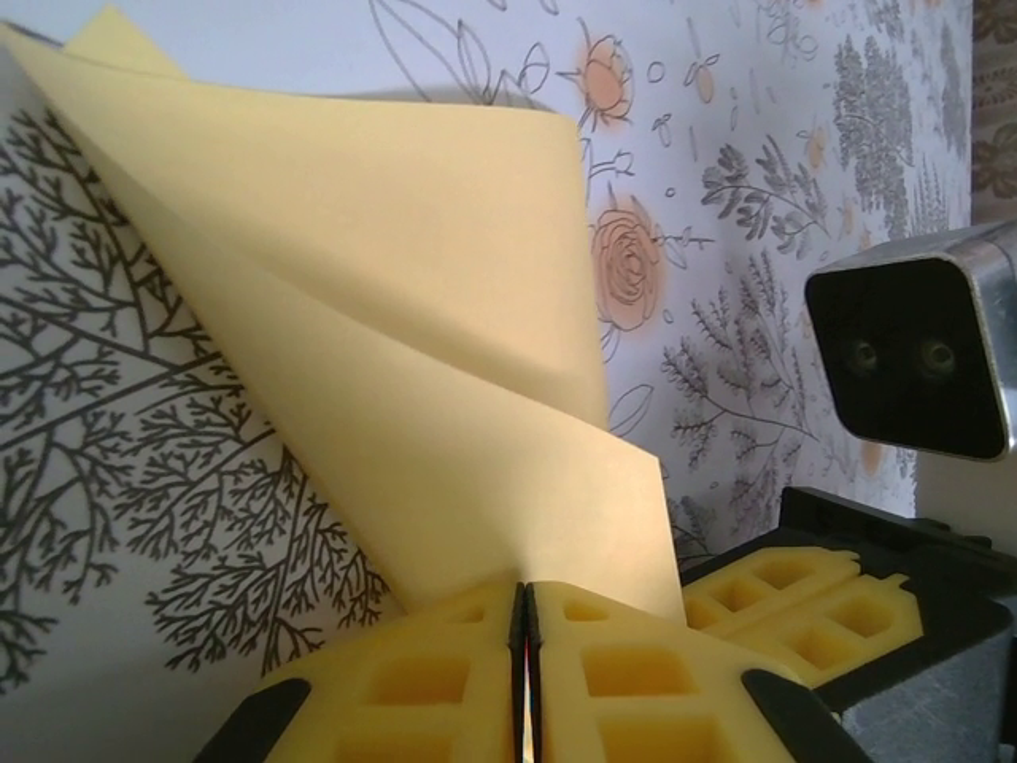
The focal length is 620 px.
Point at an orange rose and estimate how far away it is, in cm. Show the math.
Location: (626, 247)
Edge pixels: (622, 210), (635, 328)
Size in pixels = √((635 − 622)² + (328 − 210)²) = 119 px
True size ≈ 2.6 cm
Depth = focal length × true size ÷ size in pixels = 620 × 2.6 ÷ 119 = 13.5 cm
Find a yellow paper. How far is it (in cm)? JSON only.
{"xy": [378, 261], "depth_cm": 8.2}
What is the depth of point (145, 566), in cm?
6.6
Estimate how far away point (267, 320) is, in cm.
6.8
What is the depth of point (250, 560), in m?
0.07
